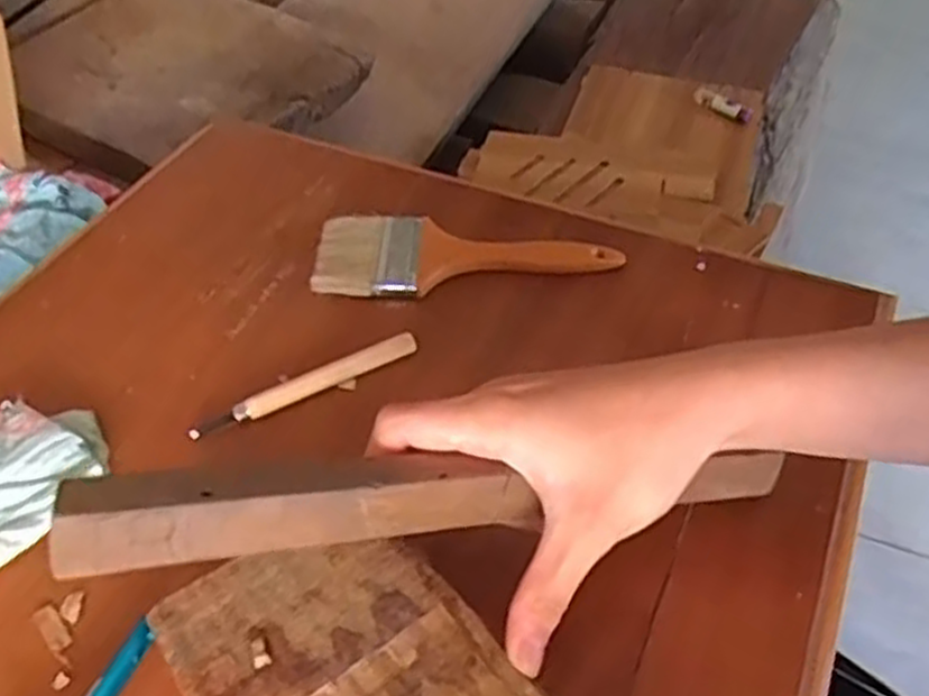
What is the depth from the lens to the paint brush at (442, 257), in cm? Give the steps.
Edges: (314, 257), (626, 257)
Physical size across the line of sight ~ 19.4 cm
Size in pixels = 626 - 314 = 312 px
Focal length ~ 870 px
Depth = focal length * physical size / size in pixels = 870 * 19.4 / 312 = 54.1 cm
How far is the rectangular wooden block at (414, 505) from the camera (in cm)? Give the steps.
Edges: (50, 533), (782, 454)
Physical size across the line of sight ~ 30.4 cm
Size in pixels = sqrt((782 - 50)**2 + (533 - 454)**2) = 736 px
Depth = focal length * physical size / size in pixels = 870 * 30.4 / 736 = 35.9 cm
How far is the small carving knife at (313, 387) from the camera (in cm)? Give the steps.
Edges: (187, 434), (416, 341)
Physical size across the line of sight ~ 13.5 cm
Size in pixels = sqrt((416 - 187)**2 + (434 - 341)**2) = 247 px
Depth = focal length * physical size / size in pixels = 870 * 13.5 / 247 = 47.6 cm
